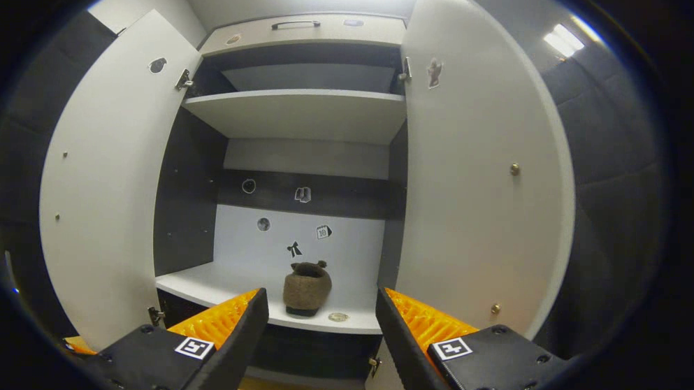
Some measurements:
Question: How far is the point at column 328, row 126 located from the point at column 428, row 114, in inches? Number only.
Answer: 12.1

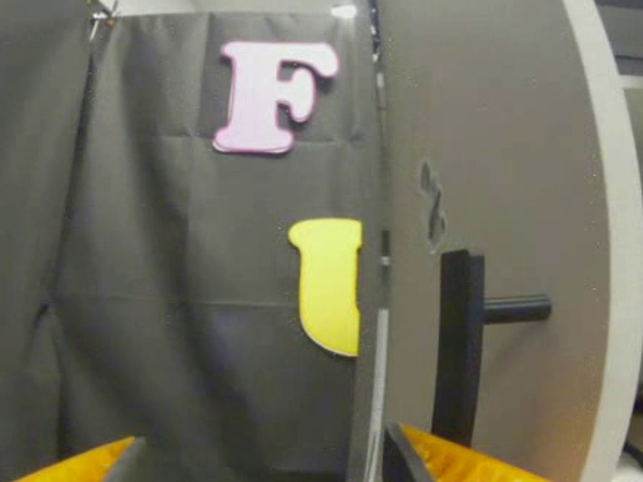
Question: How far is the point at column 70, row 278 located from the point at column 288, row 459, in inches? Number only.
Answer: 24.8

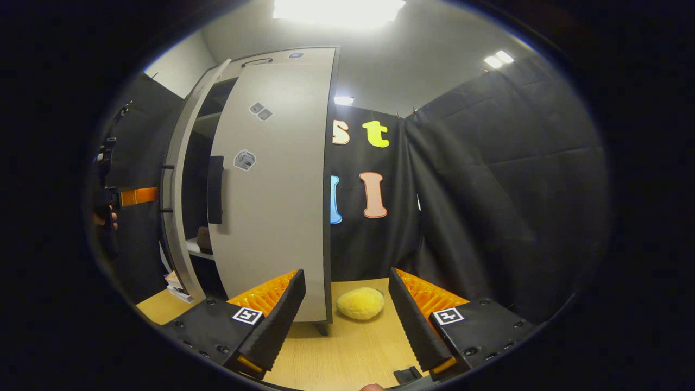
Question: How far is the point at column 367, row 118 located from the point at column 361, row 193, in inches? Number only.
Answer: 26.6

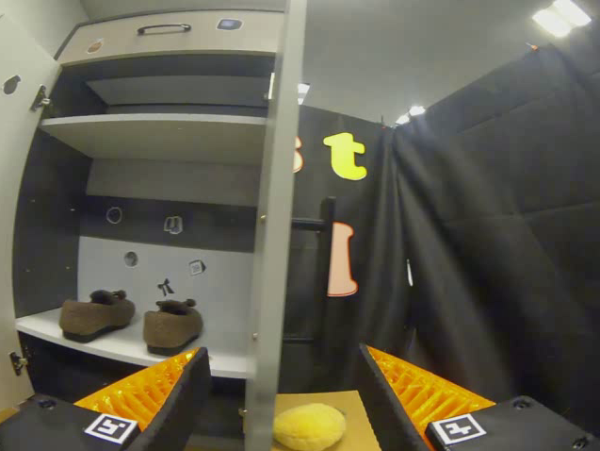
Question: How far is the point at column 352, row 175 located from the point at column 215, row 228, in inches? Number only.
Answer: 31.5

